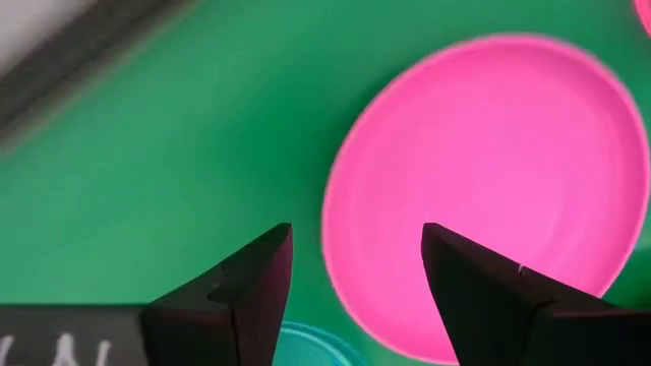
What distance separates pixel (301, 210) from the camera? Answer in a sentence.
Pixel (301, 210) sits about 200 millimetres away.

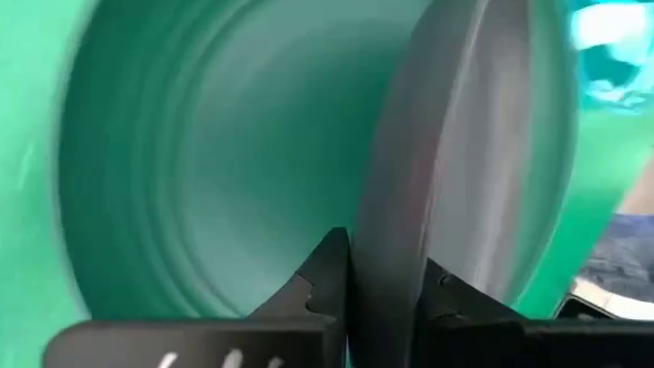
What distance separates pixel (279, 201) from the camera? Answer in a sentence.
Pixel (279, 201) sits about 166 millimetres away.

